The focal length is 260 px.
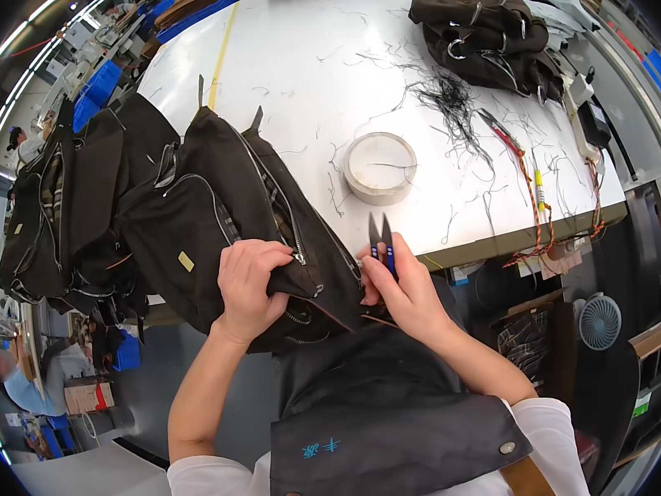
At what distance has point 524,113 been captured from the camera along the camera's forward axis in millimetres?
295

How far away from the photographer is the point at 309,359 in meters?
0.413

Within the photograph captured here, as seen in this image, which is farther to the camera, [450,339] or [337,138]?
[337,138]

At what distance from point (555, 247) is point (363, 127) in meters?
0.729

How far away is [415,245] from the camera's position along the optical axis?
0.309 metres

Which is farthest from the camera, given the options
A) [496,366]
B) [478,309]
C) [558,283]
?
[478,309]

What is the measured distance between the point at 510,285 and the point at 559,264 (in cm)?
23.7

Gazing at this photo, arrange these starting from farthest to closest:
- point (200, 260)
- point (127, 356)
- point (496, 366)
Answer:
point (127, 356)
point (200, 260)
point (496, 366)

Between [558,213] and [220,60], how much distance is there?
76.5 centimetres

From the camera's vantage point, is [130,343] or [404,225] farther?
[130,343]

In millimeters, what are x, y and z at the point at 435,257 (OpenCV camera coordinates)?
(133, 12, 303)

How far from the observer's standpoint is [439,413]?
19.9cm

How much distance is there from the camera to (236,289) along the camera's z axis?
23.4 cm

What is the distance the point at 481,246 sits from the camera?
0.289m

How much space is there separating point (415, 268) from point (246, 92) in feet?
1.475

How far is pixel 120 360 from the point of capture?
3.329ft

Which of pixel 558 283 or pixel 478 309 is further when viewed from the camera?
pixel 478 309

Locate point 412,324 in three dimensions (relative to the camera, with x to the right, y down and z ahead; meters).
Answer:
(0.079, 0.074, 0.229)

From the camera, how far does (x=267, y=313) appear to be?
260 millimetres

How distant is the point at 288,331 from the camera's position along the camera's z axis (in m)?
0.297

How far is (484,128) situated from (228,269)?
40.5 cm

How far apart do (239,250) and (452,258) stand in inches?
9.91

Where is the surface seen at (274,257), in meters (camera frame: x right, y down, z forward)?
(-0.053, 0.009, 0.237)
